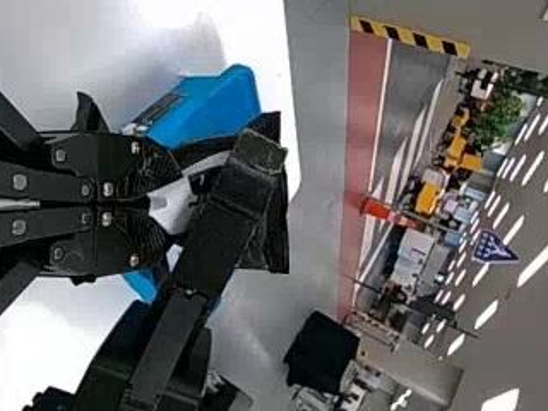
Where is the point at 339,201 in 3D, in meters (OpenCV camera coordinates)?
(0.743, -0.047, 4.114)

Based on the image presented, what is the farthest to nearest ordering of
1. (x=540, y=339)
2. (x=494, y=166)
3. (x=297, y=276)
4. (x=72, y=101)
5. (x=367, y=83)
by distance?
1. (x=494, y=166)
2. (x=540, y=339)
3. (x=297, y=276)
4. (x=367, y=83)
5. (x=72, y=101)

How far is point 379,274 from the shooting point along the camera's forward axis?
28.543 feet

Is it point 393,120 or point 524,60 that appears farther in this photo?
point 393,120

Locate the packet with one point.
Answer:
(209, 105)

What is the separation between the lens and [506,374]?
465.9 cm

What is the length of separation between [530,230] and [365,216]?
3110mm

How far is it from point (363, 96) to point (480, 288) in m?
5.72

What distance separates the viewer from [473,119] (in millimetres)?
9735

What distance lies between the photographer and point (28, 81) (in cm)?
30.2

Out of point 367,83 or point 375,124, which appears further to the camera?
point 375,124

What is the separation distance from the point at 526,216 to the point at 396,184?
8.146 ft

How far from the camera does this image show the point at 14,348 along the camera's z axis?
0.38 m

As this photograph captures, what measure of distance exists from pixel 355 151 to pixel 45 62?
12.109 feet

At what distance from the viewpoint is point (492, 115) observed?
9645 millimetres

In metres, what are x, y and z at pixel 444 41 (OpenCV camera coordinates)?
(1.051, -1.009, 2.204)

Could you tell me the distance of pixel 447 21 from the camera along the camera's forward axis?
82.97 inches

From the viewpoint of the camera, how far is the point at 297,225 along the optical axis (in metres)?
3.25
